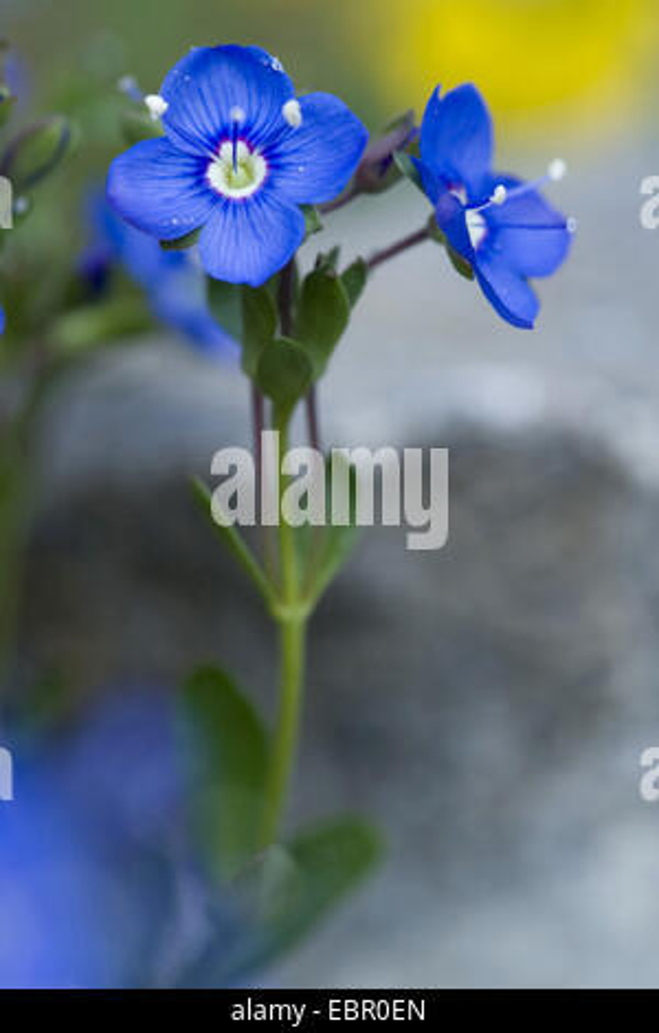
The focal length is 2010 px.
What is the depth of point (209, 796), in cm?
10.8
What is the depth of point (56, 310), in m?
0.119
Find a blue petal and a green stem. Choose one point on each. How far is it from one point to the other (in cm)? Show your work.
Blue petal: at (220, 95), depth: about 8.6 cm
Green stem: at (291, 673), depth: about 9.8 cm
Gap across the image: about 2.6 cm
Depth gap = 9.8 - 8.6 = 1.2 cm
Total distance = sqrt(gap across the image^2 + depth gap^2) = sqrt(2.6^2 + 1.2^2) = 2.9 cm
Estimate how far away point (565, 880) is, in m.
0.125
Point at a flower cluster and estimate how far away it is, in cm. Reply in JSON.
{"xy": [324, 161], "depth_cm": 8.6}
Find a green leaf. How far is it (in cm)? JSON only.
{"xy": [225, 768], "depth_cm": 10.7}
